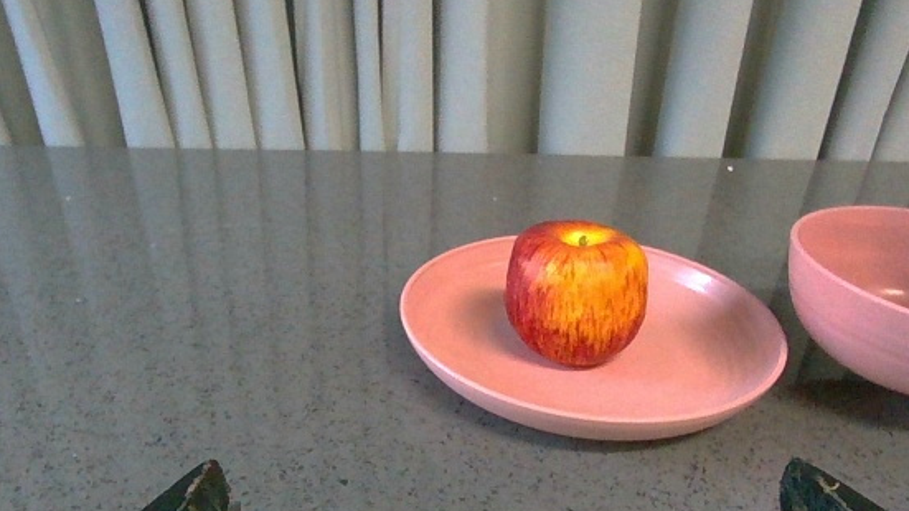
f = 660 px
Should the plate at (x=682, y=379) be slid right or left to be centred horizontally, assuming the camera doesn't move?
left
In the wrist camera image, does the bowl at (x=880, y=305) need to be moved right or left to be at the plate at (x=682, y=379)?
left
Horizontally speaking, would a leftward step take the gripper away from the apple at (x=578, y=294)? True or false?
True.
